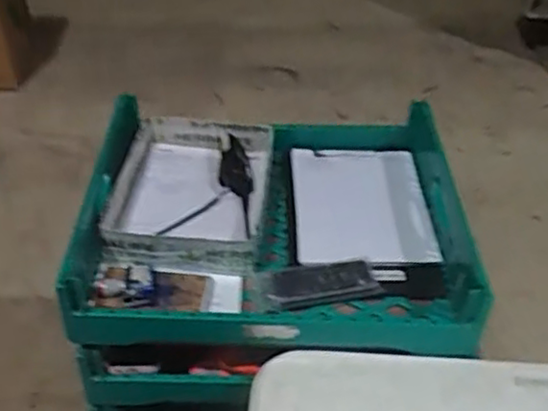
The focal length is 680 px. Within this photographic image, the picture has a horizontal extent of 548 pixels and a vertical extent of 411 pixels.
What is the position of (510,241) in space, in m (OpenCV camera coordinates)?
(0.798, 0.123, 2.311)

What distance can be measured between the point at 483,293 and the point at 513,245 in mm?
1520

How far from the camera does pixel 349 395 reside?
0.87 meters

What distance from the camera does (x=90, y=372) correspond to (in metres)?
0.96

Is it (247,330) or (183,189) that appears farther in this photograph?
(183,189)

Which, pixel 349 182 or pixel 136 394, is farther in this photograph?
pixel 349 182

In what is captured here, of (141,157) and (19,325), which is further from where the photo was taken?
(19,325)

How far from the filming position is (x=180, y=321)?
0.90m

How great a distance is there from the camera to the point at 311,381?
88.3 cm

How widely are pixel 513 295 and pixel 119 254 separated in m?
1.59

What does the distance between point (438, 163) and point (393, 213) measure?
121mm

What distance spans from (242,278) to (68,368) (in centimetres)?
97.9

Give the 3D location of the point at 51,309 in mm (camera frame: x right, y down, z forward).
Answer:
(-660, 308, 1977)

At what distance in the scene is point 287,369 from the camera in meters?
0.90

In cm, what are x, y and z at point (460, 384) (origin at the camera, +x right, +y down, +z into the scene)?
(24.1, 23.2, 87.3)

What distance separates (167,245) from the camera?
98.2 cm

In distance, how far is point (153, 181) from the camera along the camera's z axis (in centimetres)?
119.5

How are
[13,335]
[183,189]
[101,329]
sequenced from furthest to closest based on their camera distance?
[13,335] → [183,189] → [101,329]

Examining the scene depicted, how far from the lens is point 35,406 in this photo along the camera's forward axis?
1770 millimetres

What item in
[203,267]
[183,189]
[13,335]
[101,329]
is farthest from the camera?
[13,335]

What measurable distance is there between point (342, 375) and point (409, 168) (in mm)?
462

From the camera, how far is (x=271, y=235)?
3.570 feet

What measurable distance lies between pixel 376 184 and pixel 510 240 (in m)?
1.29
